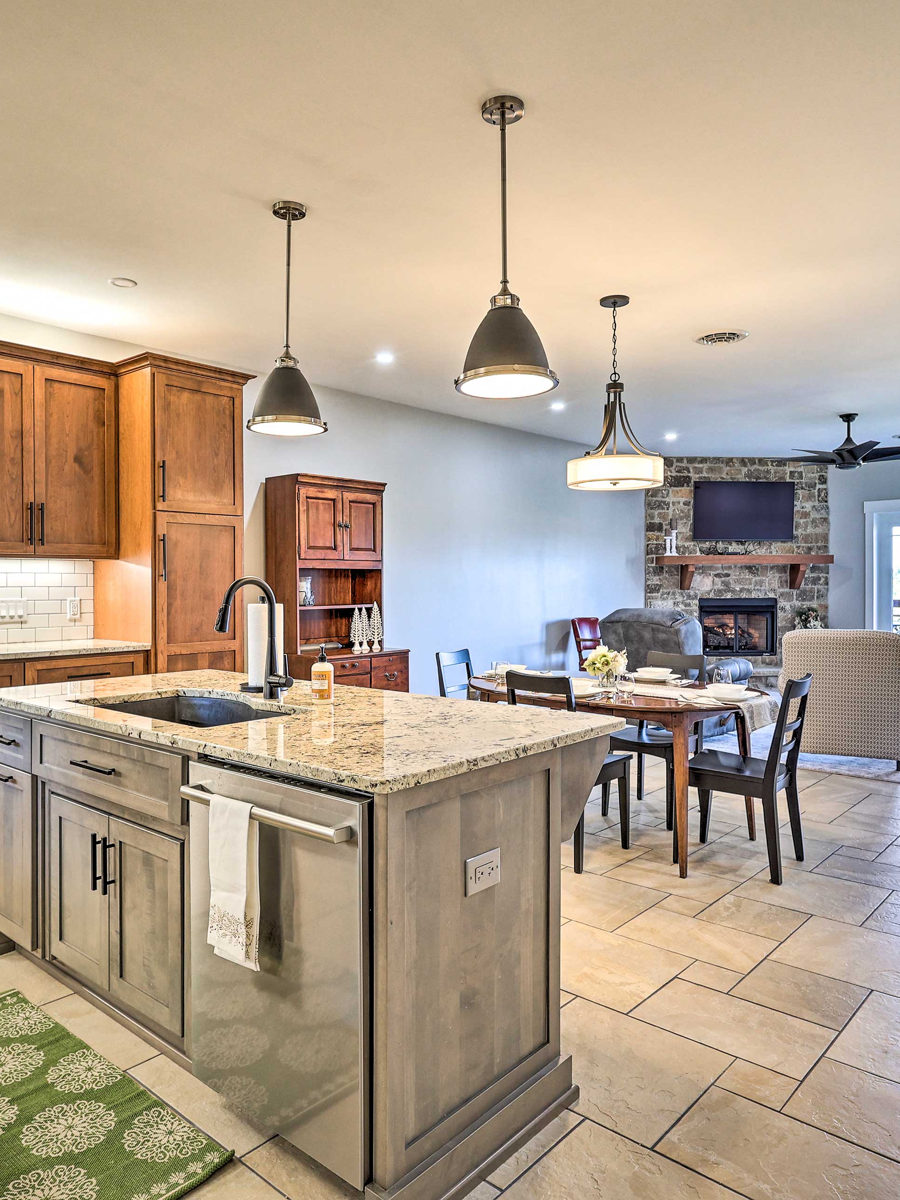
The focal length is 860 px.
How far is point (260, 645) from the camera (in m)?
2.850
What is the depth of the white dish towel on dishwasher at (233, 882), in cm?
192.1
